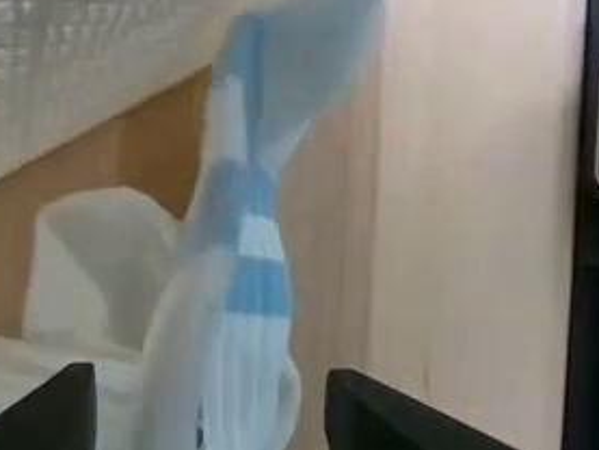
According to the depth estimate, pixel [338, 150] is 21.1 cm from the camera.
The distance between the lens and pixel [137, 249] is 17.6 cm.
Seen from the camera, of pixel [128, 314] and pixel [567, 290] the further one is pixel [567, 290].
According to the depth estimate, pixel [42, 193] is 17.5 cm from the camera.
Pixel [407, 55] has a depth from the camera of 22.4 cm.
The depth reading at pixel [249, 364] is 16.6 cm.
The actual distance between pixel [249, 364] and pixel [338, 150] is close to 7.4 cm.
